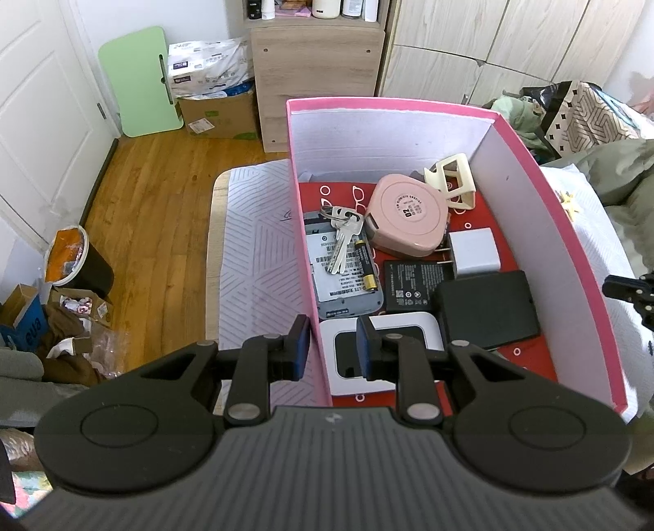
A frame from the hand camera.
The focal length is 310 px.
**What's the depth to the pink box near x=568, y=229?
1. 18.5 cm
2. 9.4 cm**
1

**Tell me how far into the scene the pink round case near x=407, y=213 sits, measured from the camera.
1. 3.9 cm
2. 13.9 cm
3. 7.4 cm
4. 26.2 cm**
4

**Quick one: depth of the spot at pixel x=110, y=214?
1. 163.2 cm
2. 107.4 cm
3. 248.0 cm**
2

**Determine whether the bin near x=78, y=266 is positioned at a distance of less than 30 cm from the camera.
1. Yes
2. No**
2

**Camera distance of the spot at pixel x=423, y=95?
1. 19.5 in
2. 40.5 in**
2

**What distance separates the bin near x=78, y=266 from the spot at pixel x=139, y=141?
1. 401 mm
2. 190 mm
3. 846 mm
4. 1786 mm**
3

